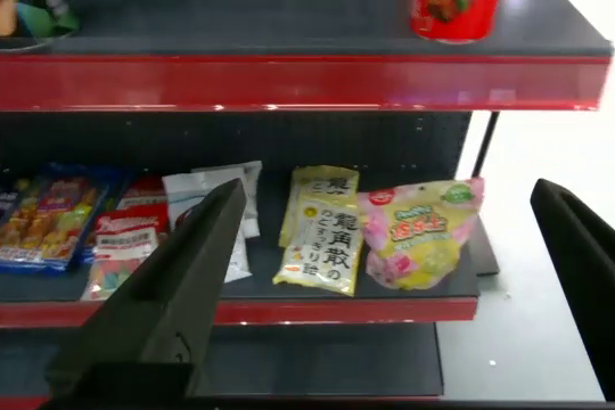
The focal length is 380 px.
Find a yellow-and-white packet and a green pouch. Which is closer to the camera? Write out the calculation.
Yellow-and-white packet: at (325, 228), depth ≈ 66.6 cm
Green pouch: at (421, 234), depth ≈ 54.4 cm
Comparison: 54.4 < 66.6
Answer: green pouch
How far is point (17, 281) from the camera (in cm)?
61.6
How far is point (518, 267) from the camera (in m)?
1.233
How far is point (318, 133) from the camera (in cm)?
72.8
